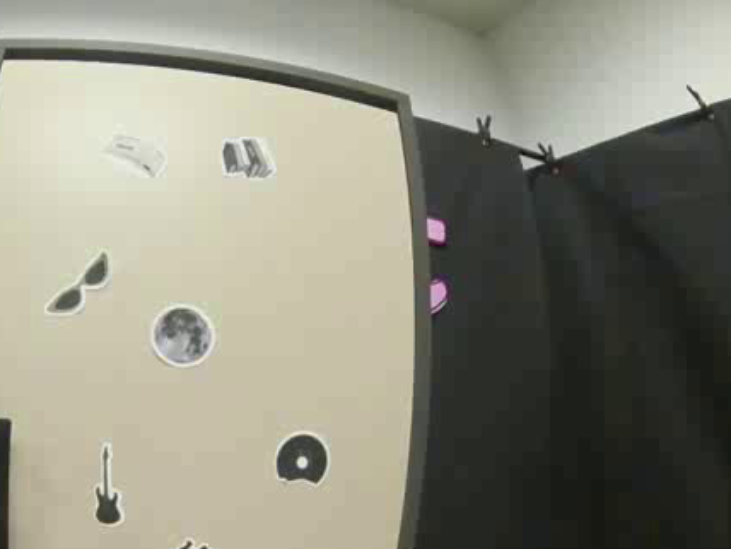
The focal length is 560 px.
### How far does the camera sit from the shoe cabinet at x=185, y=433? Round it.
approximately 14 in

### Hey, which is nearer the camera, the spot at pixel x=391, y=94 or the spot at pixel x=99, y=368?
the spot at pixel x=99, y=368

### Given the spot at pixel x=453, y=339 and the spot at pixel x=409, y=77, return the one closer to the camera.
the spot at pixel x=453, y=339

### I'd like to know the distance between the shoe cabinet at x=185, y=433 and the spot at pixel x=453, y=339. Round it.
approximately 32 in

